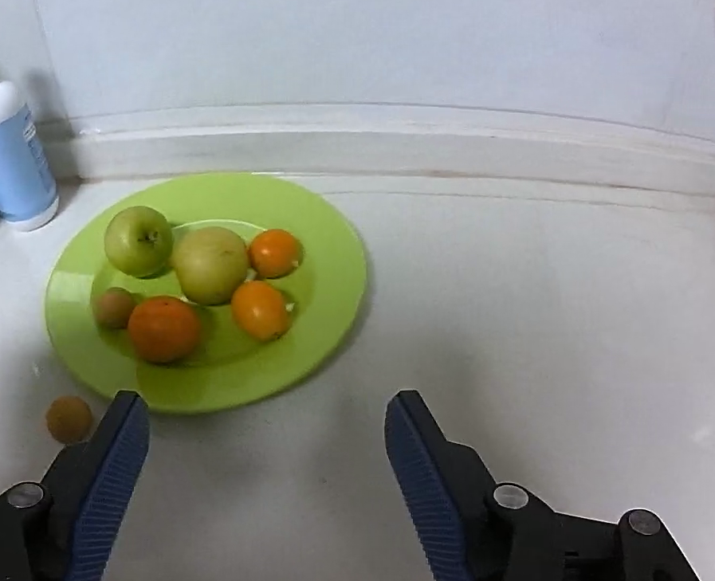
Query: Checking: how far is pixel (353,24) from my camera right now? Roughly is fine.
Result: Depth: 35 centimetres.
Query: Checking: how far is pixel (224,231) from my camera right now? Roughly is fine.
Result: Depth: 30 centimetres.
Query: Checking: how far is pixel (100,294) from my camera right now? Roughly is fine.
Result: Depth: 31 centimetres.
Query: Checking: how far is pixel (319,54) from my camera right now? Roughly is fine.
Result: Depth: 37 centimetres.
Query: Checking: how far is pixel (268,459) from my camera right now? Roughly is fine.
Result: Depth: 25 centimetres.
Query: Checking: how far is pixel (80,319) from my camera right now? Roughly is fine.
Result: Depth: 29 centimetres.
